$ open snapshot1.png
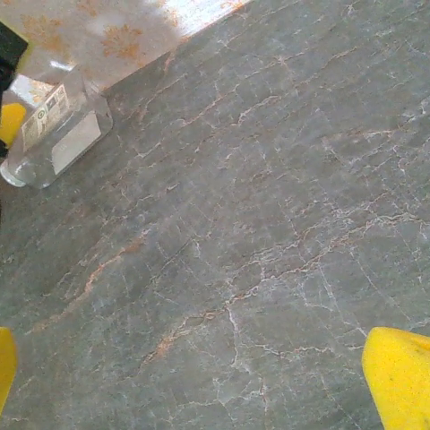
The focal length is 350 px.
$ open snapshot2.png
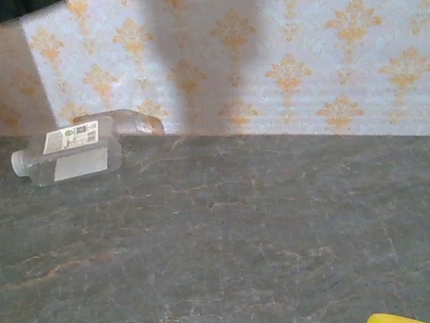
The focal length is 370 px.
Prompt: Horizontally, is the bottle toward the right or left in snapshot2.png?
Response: left

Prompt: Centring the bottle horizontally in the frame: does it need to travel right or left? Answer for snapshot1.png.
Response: right

